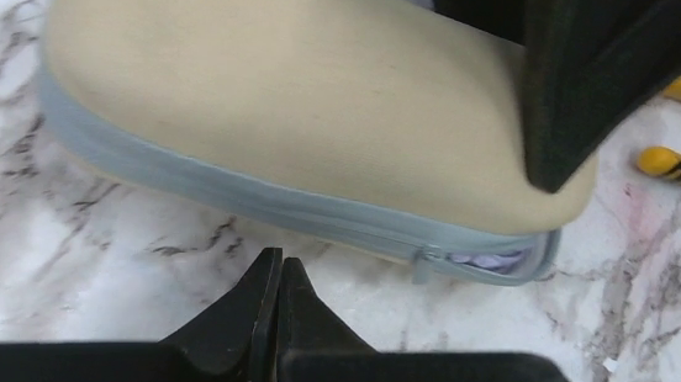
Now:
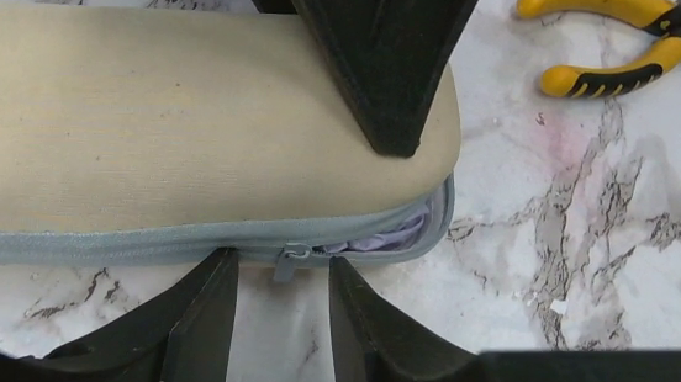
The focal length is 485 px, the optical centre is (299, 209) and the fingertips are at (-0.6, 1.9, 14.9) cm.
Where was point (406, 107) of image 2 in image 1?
[574, 147]
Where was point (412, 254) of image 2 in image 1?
[516, 281]
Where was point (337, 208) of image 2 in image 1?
[479, 223]
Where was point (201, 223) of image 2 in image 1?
[370, 204]
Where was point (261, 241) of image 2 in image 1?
[408, 236]
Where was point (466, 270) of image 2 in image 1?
[542, 310]
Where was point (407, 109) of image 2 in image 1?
[574, 149]
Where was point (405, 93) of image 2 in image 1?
[579, 134]
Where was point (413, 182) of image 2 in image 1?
[549, 217]
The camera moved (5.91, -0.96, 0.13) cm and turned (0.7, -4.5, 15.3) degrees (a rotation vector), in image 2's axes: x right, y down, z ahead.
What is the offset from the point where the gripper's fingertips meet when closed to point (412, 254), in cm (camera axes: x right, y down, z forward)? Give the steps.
Match in image 1: (516, 281)
Lens distortion: small
Without the rotation = (516, 281) rotated by (-0.7, 4.5, -15.3) degrees = (576, 222)
Shift in x = 576 − 412 = 164 px
Pixels from centre = 576 − 299 = 277 px
Depth = (focal length × move right − pixels from centre × move ahead) / shift = (485 × 5.91 − 277 × 0.13) / 164 = (2866.35 − 36.01) / 164 = 2830.34 / 164 = 17.3 cm
Right of the camera = (x − centre x) × depth / focal length = (412 − 299) × 17.3 / 485 = 4.0 cm
Down from the camera = (y − centre y) × depth / focal length = (254 − 209) × 17.3 / 485 = 1.6 cm
Offset = (right, down, depth) − fingertips = (4.0, 1.6, 17.3) − (-0.6, 1.9, 14.9) = (4.6, -0.3, 2.4) cm
Would the fingertips close on that exact spot? no
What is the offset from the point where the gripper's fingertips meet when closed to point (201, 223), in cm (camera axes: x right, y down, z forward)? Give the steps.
Match in image 1: (370, 204)
Lens distortion: small
Without the rotation = (370, 204) rotated by (-0.7, 4.5, -15.3) degrees = (406, 186)
Shift in x = 406 − 201 = 205 px
Pixels from centre = 406 − 299 = 107 px
Depth = (focal length × move right − pixels from centre × move ahead) / shift = (485 × 5.91 − 107 × 0.13) / 205 = (2866.35 − 13.91) / 205 = 2852.44 / 205 = 13.9 cm
Right of the camera = (x − centre x) × depth / focal length = (201 − 299) × 13.9 / 485 = -2.8 cm
Down from the camera = (y − centre y) × depth / focal length = (223 − 209) × 13.9 / 485 = 0.4 cm
Offset = (right, down, depth) − fingertips = (-2.8, 0.4, 13.9) − (-0.6, 1.9, 14.9) = (-2.2, -1.5, -1.0) cm
Would the fingertips close on that exact spot? maybe
